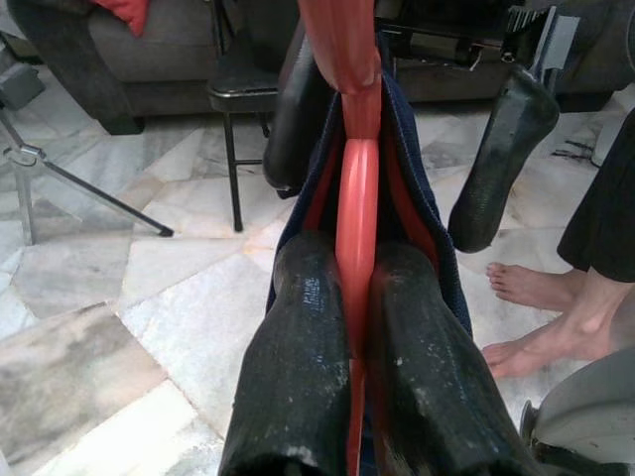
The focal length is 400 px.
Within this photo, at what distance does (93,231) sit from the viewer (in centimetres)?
106.8

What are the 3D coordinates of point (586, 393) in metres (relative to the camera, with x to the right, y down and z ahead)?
(0.223, 0.127, 0.327)

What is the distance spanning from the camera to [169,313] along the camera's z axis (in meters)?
0.893

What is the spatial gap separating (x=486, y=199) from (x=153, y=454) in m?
0.787

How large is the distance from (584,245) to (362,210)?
27.66 inches

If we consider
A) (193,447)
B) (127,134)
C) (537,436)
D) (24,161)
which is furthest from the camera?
(127,134)

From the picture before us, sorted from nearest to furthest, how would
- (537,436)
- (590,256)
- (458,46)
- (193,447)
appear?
(458,46), (537,436), (590,256), (193,447)

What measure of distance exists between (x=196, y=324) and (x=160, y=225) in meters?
0.295

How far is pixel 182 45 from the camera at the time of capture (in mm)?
1069

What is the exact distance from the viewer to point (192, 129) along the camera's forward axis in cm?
132.3

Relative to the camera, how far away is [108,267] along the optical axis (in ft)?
3.242

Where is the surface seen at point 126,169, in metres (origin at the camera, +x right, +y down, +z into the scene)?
(-0.582, -0.215, 1.223)

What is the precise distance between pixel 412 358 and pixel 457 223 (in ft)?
0.276

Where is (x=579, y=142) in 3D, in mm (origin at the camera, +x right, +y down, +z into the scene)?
(747, -274, 1122)

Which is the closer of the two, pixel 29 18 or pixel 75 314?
pixel 75 314

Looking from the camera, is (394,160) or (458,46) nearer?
(394,160)

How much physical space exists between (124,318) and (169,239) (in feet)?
0.753

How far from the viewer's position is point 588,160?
1.077 m

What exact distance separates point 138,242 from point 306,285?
1060mm

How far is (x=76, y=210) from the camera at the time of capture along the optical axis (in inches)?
44.09

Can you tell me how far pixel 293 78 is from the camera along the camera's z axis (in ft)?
0.427

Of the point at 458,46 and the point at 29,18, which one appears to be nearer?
the point at 458,46

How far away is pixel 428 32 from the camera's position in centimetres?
15.3
